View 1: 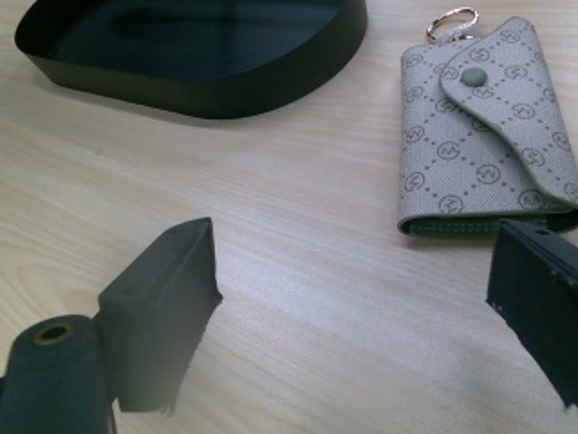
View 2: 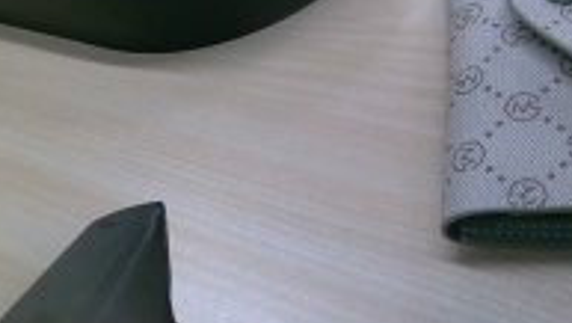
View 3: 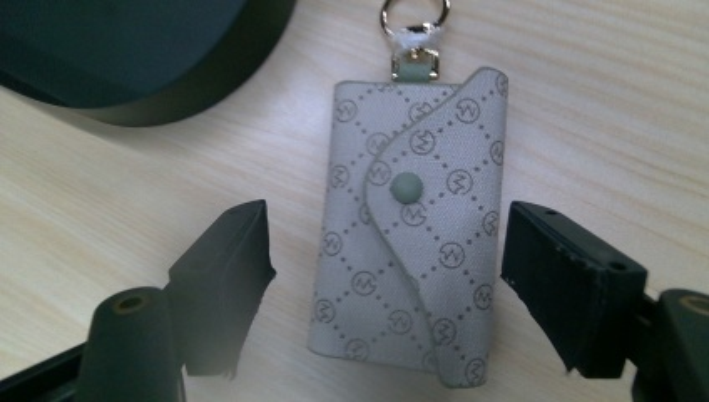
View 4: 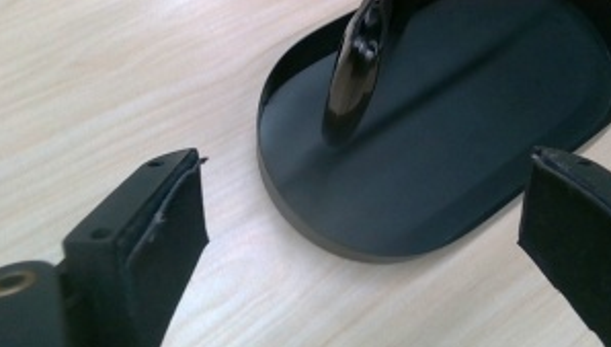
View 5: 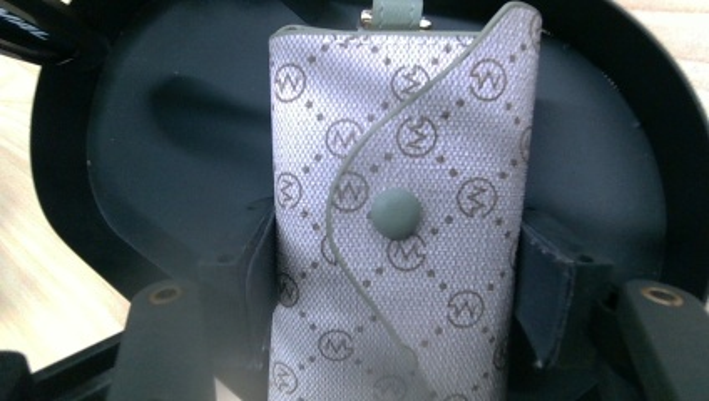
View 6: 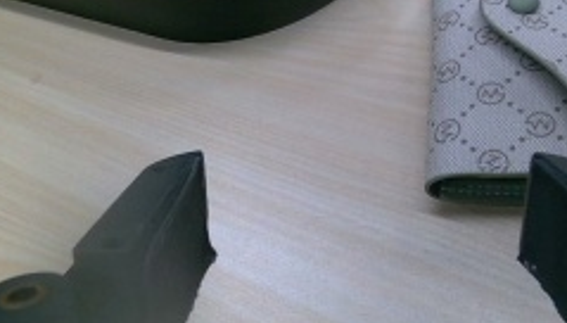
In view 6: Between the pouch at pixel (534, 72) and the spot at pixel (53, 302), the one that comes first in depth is the spot at pixel (53, 302).
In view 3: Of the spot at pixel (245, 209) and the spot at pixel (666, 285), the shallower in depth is the spot at pixel (245, 209).
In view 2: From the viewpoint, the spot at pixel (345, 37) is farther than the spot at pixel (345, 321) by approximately 2.4 in.
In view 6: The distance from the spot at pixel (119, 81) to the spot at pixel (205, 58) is 1.6 in.
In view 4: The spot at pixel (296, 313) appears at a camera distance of 9.7 in.
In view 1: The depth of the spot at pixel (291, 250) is 6.8 in.
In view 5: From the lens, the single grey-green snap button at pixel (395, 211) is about 2.9 in away.
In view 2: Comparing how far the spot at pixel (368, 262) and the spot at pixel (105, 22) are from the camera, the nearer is the spot at pixel (368, 262).
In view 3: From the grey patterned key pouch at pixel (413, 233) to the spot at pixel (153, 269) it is 4.7 in.
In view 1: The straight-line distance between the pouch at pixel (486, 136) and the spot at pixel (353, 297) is 3.2 in.
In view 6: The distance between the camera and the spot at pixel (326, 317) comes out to 6.1 in.
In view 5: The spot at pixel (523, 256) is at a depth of 3.2 in.
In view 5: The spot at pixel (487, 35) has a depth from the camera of 2.7 in.
